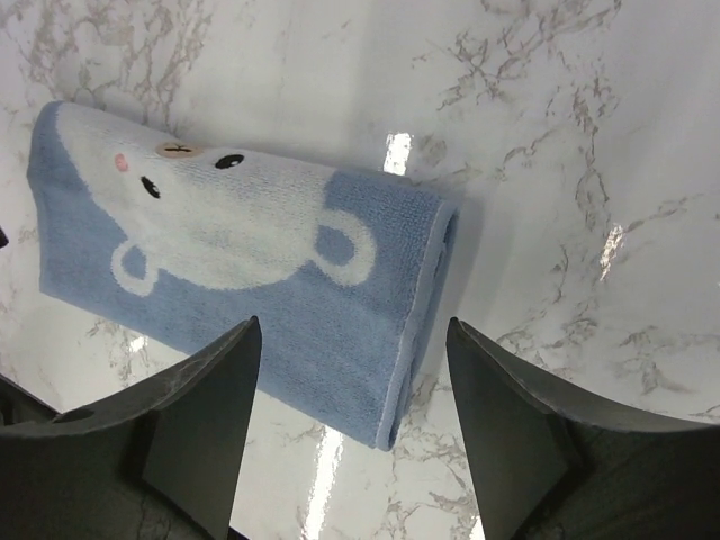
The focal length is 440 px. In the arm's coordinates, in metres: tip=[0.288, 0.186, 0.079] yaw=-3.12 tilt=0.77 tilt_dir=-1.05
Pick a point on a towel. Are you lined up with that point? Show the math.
Towel: pixel (173, 239)
Going straight down, the gripper lands at: (393, 302)
Error right in the picture ≈ -0.129 m
Error up in the picture ≈ 0.019 m
Picture right, in the arm's axes = (cos(yaw), sin(yaw)) = (cos(-3.12), sin(-3.12)) = (-1.000, -0.022)
Picture up, in the arm's axes = (-sin(yaw), cos(yaw)) = (0.022, -1.000)
Move = error right × picture right + error up × picture up = -0.129 × (-1.000, -0.022) + 0.019 × (0.022, -1.000) = (0.129, -0.016) m
Goal = tip + move = (0.288, 0.186) + (0.129, -0.016) = (0.417, 0.170) m
Distance to move = √(0.129² + (-0.016)²) = 0.130 m
Lined up (within 0.02 m)? 0.130 ≥ 0.02, so no
